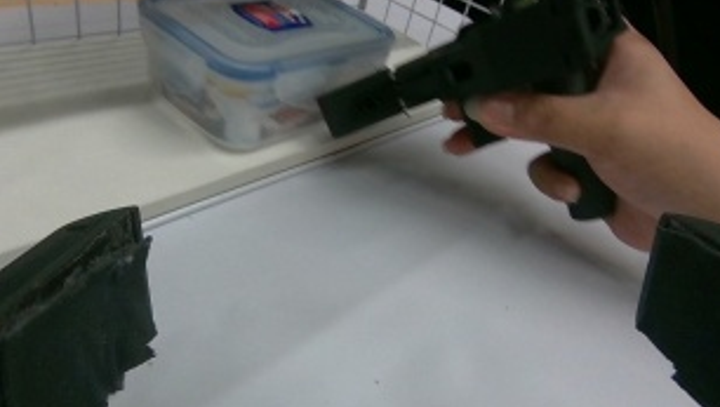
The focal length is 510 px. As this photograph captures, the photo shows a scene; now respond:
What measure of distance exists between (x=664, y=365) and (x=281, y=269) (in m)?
0.182

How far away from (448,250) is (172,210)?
136 mm

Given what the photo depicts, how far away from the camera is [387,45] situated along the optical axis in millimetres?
287

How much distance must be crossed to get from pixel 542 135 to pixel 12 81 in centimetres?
26.4

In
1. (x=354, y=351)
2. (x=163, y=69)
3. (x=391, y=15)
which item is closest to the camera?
(x=354, y=351)

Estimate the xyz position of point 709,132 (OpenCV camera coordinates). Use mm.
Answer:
(141, -28, 209)

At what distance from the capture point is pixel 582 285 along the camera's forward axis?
26.8cm

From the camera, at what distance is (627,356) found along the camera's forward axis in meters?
0.235

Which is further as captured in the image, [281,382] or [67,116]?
[67,116]

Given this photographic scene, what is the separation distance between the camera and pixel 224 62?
22.5 cm

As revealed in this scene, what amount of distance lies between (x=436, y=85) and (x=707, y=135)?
0.111m

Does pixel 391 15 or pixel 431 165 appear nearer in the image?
pixel 431 165

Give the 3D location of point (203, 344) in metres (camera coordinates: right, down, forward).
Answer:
(-0.058, 0.052, 0.186)

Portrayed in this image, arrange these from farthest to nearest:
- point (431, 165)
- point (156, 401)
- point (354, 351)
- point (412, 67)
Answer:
point (431, 165) → point (412, 67) → point (354, 351) → point (156, 401)

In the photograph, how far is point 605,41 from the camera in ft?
0.694

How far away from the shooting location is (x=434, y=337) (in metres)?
0.216

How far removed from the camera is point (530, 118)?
22.4 centimetres

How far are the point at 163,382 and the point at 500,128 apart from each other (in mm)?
171

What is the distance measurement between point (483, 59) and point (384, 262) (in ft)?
0.332

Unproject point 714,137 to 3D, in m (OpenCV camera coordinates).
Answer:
(0.142, -0.026, 0.209)

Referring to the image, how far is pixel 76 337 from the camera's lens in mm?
72

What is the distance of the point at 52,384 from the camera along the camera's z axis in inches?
2.65

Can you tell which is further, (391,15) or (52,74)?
(391,15)
